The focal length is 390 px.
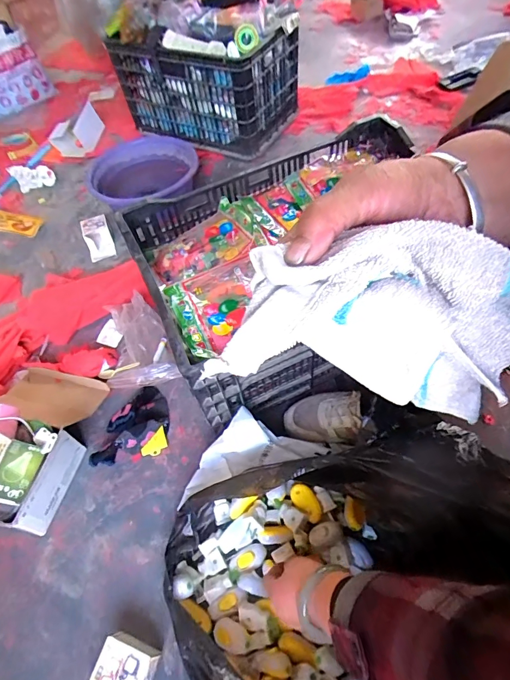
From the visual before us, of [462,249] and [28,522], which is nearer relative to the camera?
[462,249]

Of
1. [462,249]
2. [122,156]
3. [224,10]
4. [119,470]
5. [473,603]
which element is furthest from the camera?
[122,156]

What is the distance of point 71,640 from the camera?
21.72 inches

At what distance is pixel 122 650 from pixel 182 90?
4.289ft

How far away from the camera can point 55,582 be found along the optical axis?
0.593m

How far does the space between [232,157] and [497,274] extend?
1173mm

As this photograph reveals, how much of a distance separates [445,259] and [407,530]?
420 mm

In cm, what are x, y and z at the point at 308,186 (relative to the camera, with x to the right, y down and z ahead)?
(10.8, -31.1, 78.4)

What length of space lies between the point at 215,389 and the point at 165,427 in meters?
0.182

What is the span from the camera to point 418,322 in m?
0.178

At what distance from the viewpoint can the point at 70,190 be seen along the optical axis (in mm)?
1269

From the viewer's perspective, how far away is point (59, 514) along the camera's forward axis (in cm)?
65.2

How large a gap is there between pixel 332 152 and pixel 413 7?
4.710 ft

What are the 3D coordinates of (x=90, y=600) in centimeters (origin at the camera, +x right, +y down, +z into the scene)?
(-24.5, 38.8, 57.7)

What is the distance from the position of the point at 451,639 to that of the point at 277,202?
72.2cm

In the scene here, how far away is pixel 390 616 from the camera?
0.974 ft

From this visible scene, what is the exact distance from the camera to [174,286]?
0.664 metres

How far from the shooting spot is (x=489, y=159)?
0.220m

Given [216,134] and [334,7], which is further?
[334,7]

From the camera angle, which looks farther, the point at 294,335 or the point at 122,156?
the point at 122,156

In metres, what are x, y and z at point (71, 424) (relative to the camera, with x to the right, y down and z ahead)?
(-0.316, 0.146, 0.669)

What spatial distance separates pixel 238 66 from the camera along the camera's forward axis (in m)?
1.006

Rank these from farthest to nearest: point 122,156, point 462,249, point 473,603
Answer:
point 122,156
point 473,603
point 462,249
